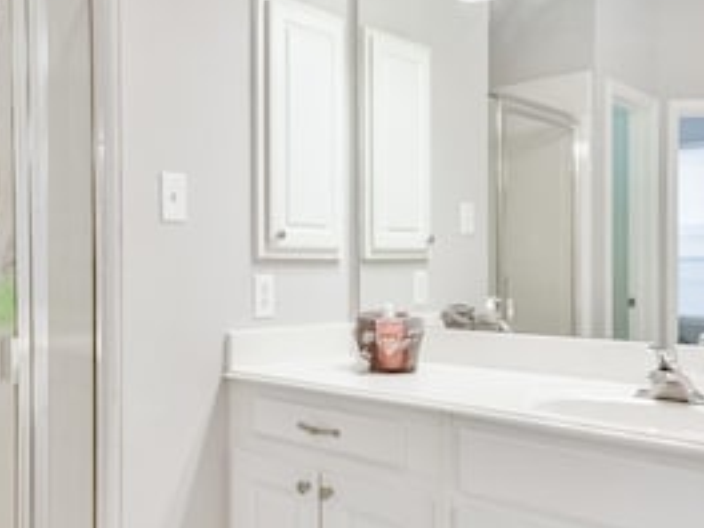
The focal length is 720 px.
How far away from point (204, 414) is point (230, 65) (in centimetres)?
91

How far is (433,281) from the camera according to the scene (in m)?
2.15

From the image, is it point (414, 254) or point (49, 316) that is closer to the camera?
point (49, 316)

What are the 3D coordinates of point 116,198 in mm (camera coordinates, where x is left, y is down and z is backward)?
(554, -151, -1617)

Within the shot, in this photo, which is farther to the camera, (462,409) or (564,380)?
(564,380)

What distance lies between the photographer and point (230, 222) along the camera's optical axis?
1873mm

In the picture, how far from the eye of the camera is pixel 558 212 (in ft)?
6.27

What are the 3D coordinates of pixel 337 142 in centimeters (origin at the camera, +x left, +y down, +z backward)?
(6, -37, -220)

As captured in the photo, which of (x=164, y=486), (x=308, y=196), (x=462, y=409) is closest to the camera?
(x=462, y=409)

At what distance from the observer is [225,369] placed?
6.09ft

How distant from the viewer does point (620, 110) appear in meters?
1.82

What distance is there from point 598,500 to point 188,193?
1.12 meters

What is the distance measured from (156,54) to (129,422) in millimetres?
885

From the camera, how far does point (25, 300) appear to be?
160 centimetres

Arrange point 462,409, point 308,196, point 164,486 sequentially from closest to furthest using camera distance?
point 462,409, point 164,486, point 308,196

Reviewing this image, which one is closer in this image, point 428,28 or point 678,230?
point 678,230

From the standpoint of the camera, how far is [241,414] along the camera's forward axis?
184 centimetres

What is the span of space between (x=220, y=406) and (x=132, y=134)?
726 mm

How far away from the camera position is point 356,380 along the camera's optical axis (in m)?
1.75

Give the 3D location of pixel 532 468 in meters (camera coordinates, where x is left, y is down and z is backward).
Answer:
(-0.31, 0.37, -1.34)

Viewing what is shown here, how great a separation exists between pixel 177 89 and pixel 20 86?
37cm

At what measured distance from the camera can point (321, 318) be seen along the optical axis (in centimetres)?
215

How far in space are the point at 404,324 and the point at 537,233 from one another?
16.6 inches
